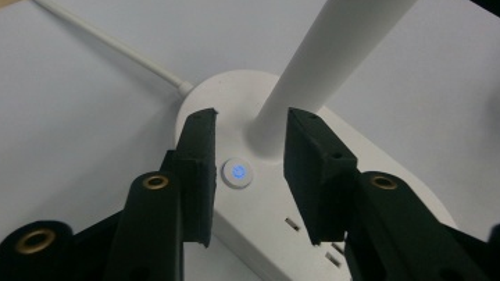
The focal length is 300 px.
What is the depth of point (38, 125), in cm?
17.4
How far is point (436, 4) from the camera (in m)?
0.362
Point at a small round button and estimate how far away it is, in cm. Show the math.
Pixel: (236, 173)
Edge pixels: (236, 159), (236, 188)
Size in the image = 188 - 159 = 29 px
True size ≈ 1.5 cm
Distance from the camera = focal length × true size / size in the image = 300 × 1.5 / 29 = 15.5 cm
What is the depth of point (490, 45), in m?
0.340
